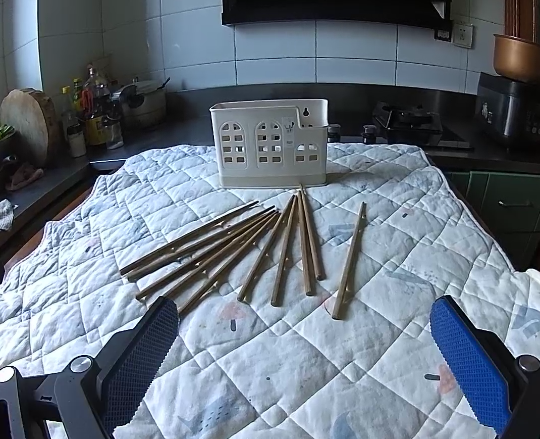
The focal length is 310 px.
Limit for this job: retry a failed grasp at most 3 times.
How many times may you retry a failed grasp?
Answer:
At most 3 times
In terms of distance to the camera, which is greater: the copper pot at [522, 58] or the quilted white cloth at [282, 373]?
Answer:
Probably the copper pot.
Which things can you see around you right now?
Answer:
Thin sticks, white basket, quilted cloth, bottles, pots, stove
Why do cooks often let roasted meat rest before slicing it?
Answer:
Resting helps the meat hold on to its juices when it is cut.
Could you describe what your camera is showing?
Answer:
Several thin wooden sticks lie on a quilted white cloth in front of a white plastic basket, with a kitchen counter, bottles and a stove behind.
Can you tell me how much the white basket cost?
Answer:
No, I can't tell its price from a photo.
